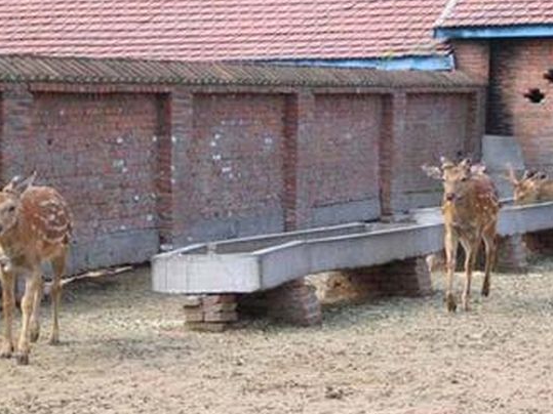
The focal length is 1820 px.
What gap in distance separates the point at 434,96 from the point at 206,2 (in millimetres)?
6086

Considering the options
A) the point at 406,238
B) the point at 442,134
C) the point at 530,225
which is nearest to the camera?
the point at 406,238

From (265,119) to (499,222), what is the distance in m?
4.04

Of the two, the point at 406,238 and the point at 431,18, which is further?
the point at 431,18

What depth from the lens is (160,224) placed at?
20.7 meters

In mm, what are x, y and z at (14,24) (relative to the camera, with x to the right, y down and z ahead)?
(-4854, -3398, 33772)

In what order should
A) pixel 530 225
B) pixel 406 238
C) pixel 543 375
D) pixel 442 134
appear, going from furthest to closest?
1. pixel 442 134
2. pixel 530 225
3. pixel 406 238
4. pixel 543 375

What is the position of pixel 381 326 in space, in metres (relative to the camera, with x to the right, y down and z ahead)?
(0.93, 1.07, 16.19)

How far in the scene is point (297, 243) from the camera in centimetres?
1625

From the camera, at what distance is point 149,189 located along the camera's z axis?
812 inches

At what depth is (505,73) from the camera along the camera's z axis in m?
30.8

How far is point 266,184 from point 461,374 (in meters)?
10.3

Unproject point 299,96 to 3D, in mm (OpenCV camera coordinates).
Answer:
(301, -1468, 24177)

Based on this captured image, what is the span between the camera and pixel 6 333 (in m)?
14.0

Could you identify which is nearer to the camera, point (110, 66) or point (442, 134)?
point (110, 66)

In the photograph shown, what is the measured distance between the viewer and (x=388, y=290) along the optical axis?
18.6 meters

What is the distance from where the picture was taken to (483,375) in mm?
13311

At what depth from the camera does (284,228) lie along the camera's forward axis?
2398cm

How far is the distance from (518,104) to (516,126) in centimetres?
39

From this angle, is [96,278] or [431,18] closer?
[96,278]

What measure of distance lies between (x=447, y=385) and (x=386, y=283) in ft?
18.9

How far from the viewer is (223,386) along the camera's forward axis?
12766 millimetres

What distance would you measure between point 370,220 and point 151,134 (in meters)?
6.78
